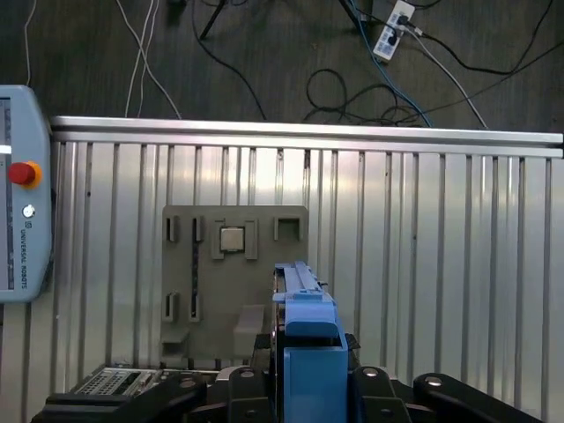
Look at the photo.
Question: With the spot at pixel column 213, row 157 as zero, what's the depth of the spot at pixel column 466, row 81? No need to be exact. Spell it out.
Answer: Eighty-six centimetres

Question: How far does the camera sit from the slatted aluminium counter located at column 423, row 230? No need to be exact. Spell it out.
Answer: Fifty-one centimetres

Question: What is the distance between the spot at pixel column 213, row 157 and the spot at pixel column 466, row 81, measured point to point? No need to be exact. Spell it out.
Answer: One hundred twenty-eight centimetres

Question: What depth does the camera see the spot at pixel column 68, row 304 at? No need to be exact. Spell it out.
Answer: Fifty-one centimetres

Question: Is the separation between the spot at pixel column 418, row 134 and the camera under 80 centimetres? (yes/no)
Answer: Yes

